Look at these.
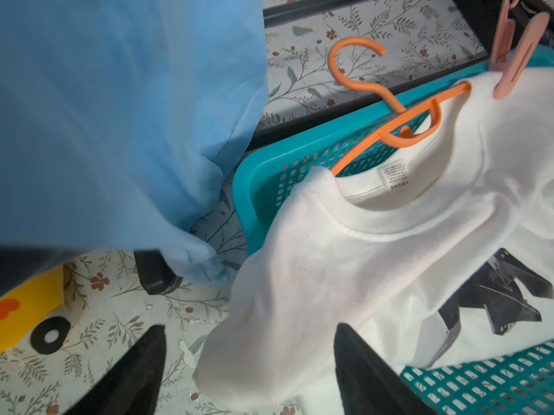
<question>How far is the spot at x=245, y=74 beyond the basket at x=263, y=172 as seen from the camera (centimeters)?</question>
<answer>Measured from the camera, the spot at x=245, y=74 sits behind the basket at x=263, y=172 by 3.9 centimeters.</answer>
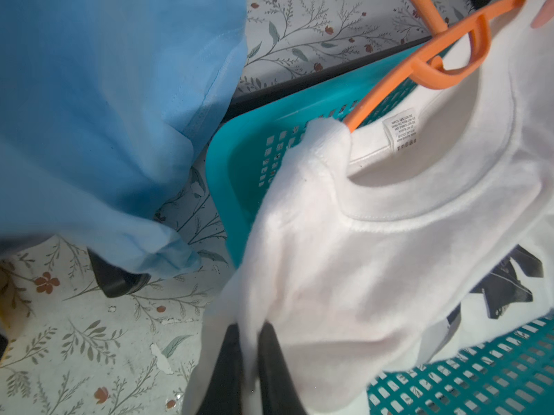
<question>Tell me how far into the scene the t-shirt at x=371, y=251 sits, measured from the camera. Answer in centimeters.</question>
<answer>The t-shirt at x=371, y=251 has a depth from the camera of 12.5 centimeters.</answer>
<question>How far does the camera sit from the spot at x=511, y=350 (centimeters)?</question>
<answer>The distance between the lens and the spot at x=511, y=350 is 21.0 centimeters.</answer>
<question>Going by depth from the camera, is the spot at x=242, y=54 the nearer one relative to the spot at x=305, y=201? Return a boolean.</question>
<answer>False</answer>
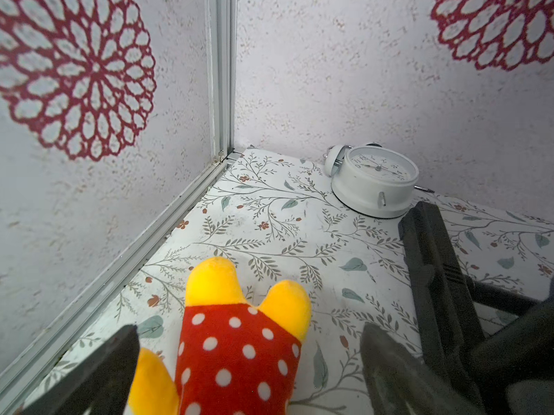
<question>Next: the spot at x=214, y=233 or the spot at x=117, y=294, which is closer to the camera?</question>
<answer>Of the spot at x=214, y=233 and the spot at x=117, y=294, nearest the camera position is the spot at x=117, y=294.</answer>
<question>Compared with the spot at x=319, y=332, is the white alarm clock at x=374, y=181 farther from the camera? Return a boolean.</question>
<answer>True</answer>
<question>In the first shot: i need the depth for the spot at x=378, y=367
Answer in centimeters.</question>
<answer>From the lens, the spot at x=378, y=367 is about 7.1 centimeters away.</answer>
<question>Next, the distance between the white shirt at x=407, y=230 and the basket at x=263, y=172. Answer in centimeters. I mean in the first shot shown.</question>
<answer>The basket at x=263, y=172 lies at a distance from the white shirt at x=407, y=230 of about 11.6 centimeters.</answer>
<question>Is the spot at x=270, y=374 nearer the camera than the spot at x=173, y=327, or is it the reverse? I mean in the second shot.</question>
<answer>Comparing the spot at x=270, y=374 with the spot at x=173, y=327, the nearer to the camera is the spot at x=270, y=374.</answer>
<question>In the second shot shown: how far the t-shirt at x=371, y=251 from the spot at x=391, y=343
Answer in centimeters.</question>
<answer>Between the t-shirt at x=371, y=251 and the spot at x=391, y=343, the distance is 4.2 centimeters.</answer>
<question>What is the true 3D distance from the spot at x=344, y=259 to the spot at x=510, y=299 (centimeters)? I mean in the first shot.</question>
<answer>The Euclidean distance from the spot at x=344, y=259 to the spot at x=510, y=299 measures 17.0 centimeters.</answer>
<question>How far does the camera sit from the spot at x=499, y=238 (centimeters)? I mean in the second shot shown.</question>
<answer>The spot at x=499, y=238 has a depth from the camera of 13.8 centimeters.</answer>
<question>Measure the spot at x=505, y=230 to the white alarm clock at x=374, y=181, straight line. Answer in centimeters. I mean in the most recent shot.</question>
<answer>The actual distance between the spot at x=505, y=230 and the white alarm clock at x=374, y=181 is close to 18.8 centimeters.</answer>
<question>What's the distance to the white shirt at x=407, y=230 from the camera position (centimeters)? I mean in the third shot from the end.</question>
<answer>By my estimate, the white shirt at x=407, y=230 is 18.2 centimeters from the camera.</answer>
